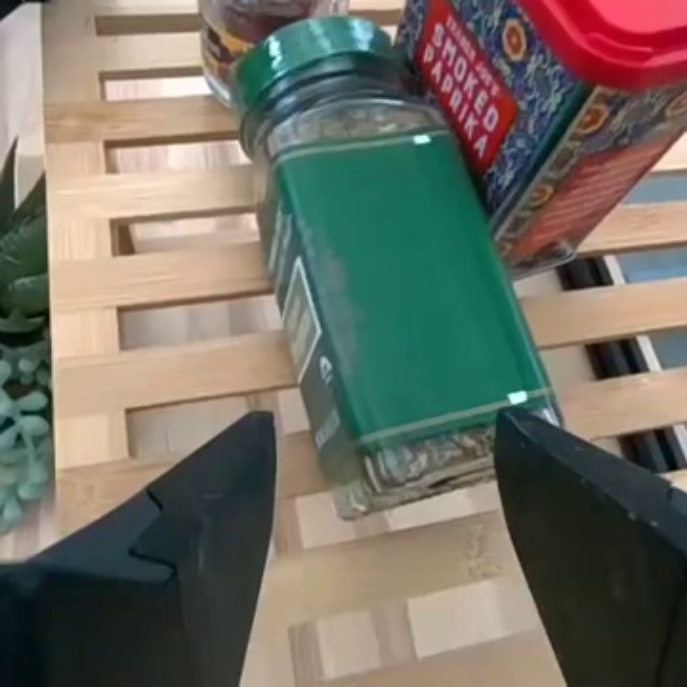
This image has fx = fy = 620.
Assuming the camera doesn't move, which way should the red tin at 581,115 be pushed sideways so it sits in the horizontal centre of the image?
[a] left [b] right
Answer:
a
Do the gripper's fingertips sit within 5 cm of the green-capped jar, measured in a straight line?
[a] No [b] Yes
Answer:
b
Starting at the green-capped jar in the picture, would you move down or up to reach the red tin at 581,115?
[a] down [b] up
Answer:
b
